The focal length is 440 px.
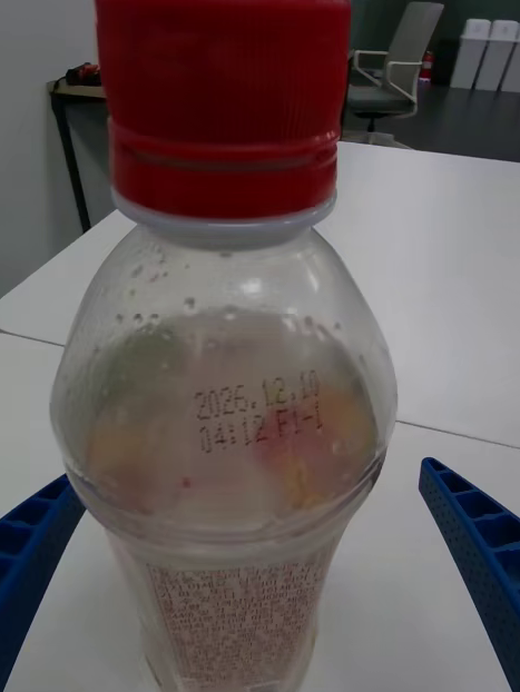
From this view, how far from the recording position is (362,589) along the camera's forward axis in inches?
7.79

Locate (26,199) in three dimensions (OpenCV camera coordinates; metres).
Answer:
(-0.794, -0.497, 1.480)

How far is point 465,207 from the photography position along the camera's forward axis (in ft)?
1.82

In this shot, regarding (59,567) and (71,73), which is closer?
(59,567)

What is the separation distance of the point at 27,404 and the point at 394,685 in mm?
249

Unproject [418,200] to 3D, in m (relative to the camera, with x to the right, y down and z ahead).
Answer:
(0.205, -0.189, 0.568)

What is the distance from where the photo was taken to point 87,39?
155.3 cm

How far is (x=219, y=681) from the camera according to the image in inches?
4.84

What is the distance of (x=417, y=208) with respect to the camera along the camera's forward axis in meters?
0.55

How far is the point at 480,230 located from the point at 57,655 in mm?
539

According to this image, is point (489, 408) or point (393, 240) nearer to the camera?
point (489, 408)

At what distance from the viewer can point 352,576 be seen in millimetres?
202

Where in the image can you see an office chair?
(384, 71)

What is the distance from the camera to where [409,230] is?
0.50 m

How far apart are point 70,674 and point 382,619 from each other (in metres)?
0.13

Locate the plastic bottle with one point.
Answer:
(229, 417)

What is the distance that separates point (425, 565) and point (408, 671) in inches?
1.83

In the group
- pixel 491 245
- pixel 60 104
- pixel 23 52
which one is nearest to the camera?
pixel 491 245

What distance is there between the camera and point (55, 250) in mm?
1680
